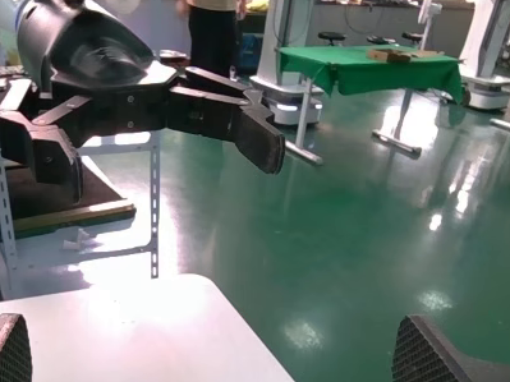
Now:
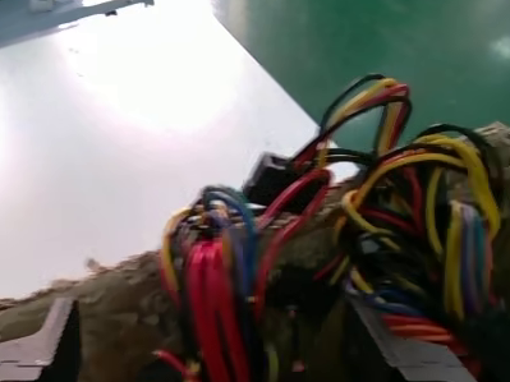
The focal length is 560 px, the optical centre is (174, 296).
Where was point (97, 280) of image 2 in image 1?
out of view
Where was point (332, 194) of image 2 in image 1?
out of view
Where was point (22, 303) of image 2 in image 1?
out of view
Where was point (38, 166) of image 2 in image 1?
out of view
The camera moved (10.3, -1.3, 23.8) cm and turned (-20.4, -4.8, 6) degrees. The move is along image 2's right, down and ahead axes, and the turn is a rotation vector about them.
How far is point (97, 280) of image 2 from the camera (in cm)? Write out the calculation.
In image 1: out of view, so can't triangulate
Depth by eye ≈ 17.6 cm
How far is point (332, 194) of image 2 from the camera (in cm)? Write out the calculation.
In image 1: out of view, so can't triangulate
Depth by eye ≈ 17.7 cm
